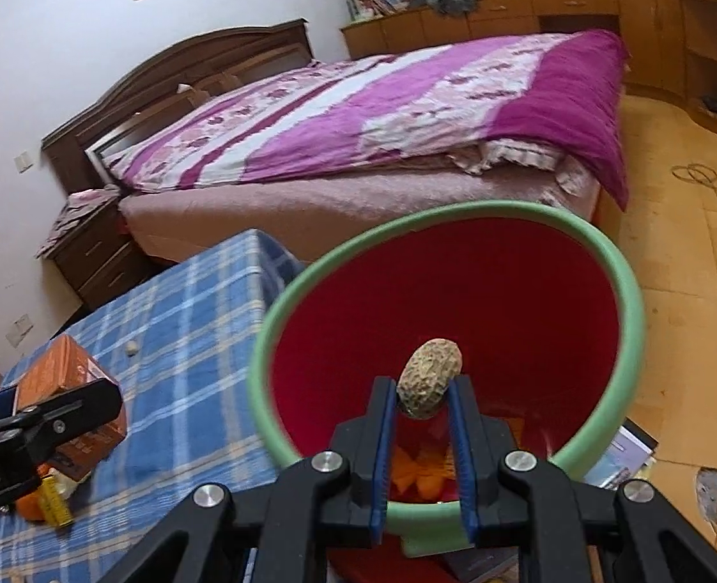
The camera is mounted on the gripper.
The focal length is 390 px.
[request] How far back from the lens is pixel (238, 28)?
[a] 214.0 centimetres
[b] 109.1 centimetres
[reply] a
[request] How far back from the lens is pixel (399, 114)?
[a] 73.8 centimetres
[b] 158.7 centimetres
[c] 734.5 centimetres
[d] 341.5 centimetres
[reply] a
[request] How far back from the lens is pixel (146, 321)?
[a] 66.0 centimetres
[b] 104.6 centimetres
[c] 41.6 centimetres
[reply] c
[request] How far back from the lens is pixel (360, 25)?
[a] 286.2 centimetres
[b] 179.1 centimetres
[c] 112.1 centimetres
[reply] a
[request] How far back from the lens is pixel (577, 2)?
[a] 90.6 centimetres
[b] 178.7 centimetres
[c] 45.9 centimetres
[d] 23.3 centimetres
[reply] b
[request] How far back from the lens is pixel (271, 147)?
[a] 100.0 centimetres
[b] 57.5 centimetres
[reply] a
